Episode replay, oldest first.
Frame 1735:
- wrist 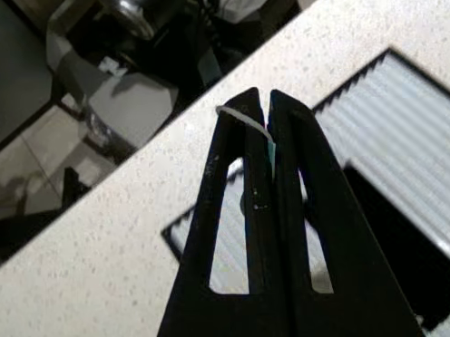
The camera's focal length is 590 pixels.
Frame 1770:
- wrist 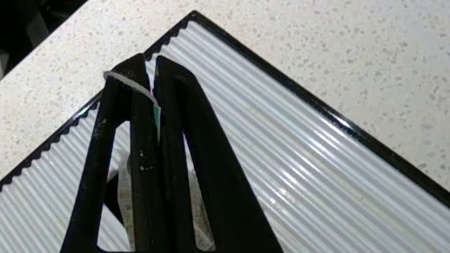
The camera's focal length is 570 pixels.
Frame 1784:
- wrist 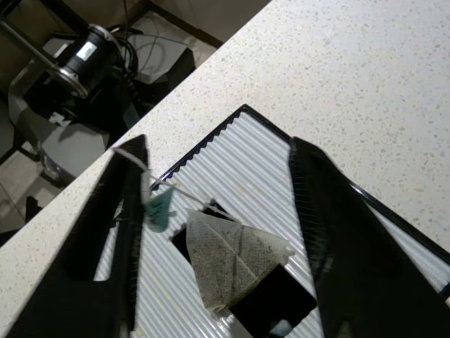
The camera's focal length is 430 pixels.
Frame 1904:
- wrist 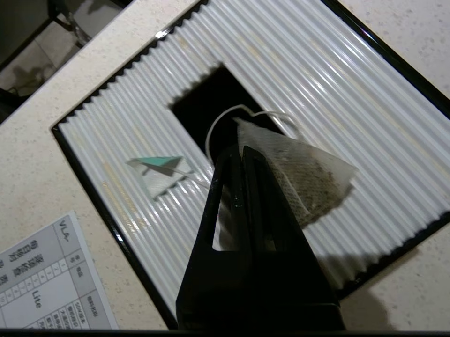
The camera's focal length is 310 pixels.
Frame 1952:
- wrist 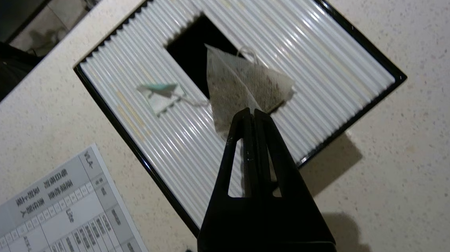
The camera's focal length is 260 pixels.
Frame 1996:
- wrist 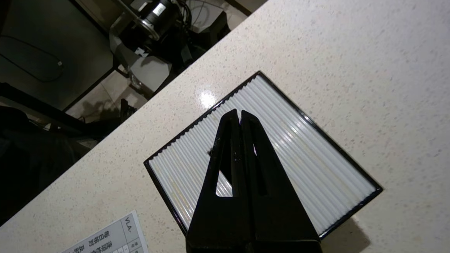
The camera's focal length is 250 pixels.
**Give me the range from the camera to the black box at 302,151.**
191 millimetres

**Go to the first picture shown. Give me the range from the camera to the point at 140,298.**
421 millimetres

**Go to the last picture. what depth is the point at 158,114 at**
421 millimetres

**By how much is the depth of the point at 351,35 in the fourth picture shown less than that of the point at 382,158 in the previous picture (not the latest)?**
134 millimetres

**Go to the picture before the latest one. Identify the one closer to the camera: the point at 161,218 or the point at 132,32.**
The point at 132,32

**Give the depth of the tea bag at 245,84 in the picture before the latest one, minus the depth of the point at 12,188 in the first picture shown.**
-1592 millimetres

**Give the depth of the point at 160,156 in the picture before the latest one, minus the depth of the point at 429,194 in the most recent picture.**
-147 millimetres

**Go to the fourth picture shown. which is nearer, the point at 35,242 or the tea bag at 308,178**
The tea bag at 308,178

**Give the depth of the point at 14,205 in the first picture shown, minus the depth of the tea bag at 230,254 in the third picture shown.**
1496 millimetres

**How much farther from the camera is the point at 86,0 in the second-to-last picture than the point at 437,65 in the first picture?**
733 millimetres

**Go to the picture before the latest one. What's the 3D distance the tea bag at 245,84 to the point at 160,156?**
60 millimetres

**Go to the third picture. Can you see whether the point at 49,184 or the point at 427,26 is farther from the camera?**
The point at 49,184

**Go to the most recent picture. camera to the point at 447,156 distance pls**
297 millimetres

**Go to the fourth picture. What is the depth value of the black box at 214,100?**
130 millimetres

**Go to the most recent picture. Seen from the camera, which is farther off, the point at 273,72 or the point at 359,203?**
The point at 273,72

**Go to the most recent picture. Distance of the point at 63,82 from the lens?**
1550 millimetres

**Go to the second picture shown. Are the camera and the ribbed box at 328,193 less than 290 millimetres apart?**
Yes

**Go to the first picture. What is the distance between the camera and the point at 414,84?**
251 millimetres

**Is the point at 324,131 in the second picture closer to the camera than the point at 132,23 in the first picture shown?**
Yes

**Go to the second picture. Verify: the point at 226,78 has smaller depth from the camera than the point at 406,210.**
No

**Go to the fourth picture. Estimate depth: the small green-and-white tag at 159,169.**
127 millimetres

